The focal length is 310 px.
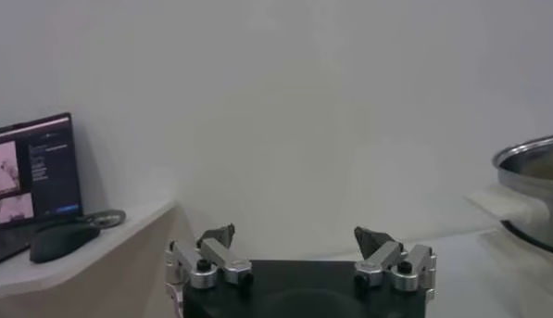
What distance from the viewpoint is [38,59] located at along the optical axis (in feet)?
2.501

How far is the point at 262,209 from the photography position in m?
0.727

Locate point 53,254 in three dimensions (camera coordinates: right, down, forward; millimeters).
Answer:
(-340, 145, 467)

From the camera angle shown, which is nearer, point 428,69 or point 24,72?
point 428,69

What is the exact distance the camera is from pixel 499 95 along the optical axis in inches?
24.54

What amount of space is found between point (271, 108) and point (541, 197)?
507mm

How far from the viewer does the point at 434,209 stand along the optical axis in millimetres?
672

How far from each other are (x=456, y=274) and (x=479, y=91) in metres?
0.377

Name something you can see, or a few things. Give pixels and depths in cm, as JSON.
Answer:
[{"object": "monitor", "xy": [27, 176], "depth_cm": 74.6}]

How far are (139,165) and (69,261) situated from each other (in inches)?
13.29

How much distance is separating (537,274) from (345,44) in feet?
1.704

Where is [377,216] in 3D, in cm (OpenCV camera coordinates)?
(23.1, 13.1, 69.1)

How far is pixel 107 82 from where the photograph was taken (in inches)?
29.30

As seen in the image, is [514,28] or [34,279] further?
[514,28]

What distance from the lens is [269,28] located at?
26.57 inches

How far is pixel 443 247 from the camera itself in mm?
622

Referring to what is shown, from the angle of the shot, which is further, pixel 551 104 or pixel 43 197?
pixel 43 197

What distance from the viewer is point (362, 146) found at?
0.676 meters
